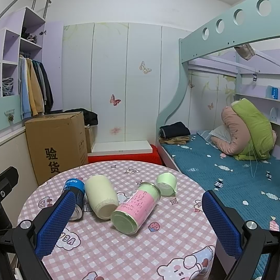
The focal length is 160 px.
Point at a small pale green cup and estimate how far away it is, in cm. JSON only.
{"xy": [166, 183], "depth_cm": 44.3}
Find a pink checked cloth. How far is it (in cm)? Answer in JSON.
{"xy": [133, 270], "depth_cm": 23.3}
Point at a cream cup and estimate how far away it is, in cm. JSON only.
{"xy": [101, 196], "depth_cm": 35.8}
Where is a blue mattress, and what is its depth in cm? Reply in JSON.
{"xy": [255, 187], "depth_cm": 88.8}
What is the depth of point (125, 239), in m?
0.309
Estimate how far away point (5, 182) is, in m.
0.099
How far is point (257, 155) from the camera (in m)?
1.232
